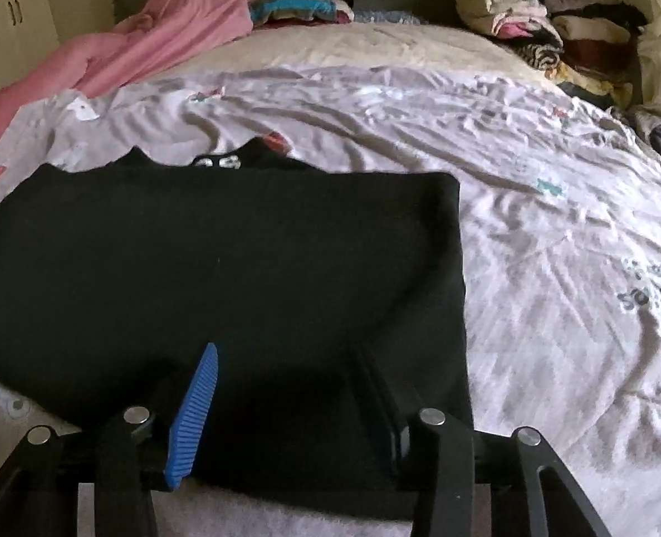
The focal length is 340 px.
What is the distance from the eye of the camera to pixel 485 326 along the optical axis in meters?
0.18

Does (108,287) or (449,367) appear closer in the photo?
(449,367)

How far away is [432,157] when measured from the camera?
30.5 cm

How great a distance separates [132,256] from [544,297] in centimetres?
26.2

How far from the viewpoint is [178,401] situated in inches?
3.01

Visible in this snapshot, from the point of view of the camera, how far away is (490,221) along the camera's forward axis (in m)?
0.25

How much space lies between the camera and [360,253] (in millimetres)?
189

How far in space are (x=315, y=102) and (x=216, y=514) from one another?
17.86 inches

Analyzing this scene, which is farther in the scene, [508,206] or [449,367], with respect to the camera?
[508,206]

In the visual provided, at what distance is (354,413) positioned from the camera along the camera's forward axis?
0.13 m

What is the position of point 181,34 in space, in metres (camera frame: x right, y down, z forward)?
(-0.452, -0.764, 0.837)

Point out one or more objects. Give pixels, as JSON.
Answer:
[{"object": "pink blanket", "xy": [64, 83]}]

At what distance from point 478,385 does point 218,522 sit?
13.4 cm

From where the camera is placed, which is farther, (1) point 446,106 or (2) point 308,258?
(1) point 446,106

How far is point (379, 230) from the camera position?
7.99 inches

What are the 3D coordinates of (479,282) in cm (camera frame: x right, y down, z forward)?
(9.4, 0.9, 20.2)

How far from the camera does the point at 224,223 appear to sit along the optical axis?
0.20 m

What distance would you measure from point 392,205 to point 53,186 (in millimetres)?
320
